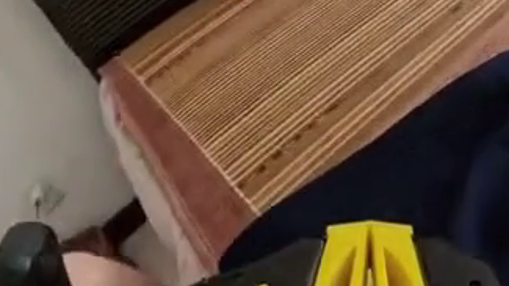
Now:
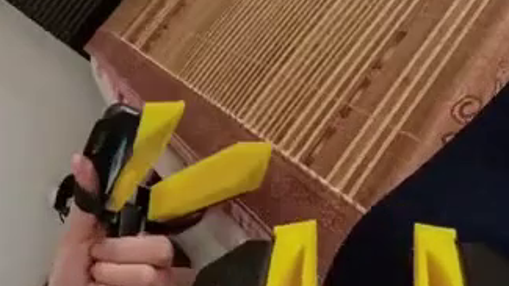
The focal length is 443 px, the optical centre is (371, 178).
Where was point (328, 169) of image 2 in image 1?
[252, 193]
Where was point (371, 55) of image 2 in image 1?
[311, 116]
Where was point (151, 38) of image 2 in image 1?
[154, 75]
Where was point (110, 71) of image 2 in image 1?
[114, 95]
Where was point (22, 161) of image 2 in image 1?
[16, 157]
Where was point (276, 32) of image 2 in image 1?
[250, 89]
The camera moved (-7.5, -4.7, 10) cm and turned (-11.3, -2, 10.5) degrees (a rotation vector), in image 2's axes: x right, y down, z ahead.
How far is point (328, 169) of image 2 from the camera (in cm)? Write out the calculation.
Same point in image 1: (252, 193)
Lens distortion: small
Corrected for the turn = (252, 193) rotated by (11.3, 2, -10.5) degrees = (264, 126)
Disparity in x = 264 - 328 = -64 px
Pixels from centre = 264 - 371 = -107 px
Depth = (focal length · move right - pixels from centre · move ahead) / disparity = (443 · (-7.5) - (-107) · 10) / (-64) = (-3322.5 - (-1070)) / (-64) = -2252.5 / (-64) = 35.2 cm
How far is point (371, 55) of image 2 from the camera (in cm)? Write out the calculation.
Same point in image 1: (311, 116)
Lens distortion: small
Corrected for the turn = (311, 116) rotated by (11.3, 2, -10.5) degrees = (305, 36)
Disparity in x = 305 - 371 = -66 px
Pixels from centre = 305 - 371 = -66 px
Depth = (focal length · move right - pixels from centre · move ahead) / disparity = (443 · (-7.5) - (-66) · 10) / (-66) = (-3322.5 - (-660)) / (-66) = -2662.5 / (-66) = 40.3 cm
